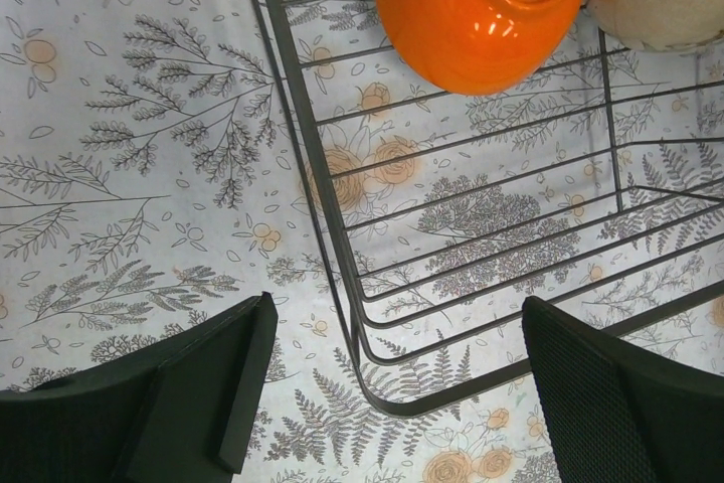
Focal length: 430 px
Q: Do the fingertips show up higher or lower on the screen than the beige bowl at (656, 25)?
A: Lower.
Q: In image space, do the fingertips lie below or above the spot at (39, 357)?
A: Above.
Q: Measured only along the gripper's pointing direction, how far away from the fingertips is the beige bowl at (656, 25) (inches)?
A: 5.6 in.
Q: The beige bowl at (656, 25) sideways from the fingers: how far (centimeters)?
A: 12.9 cm right.
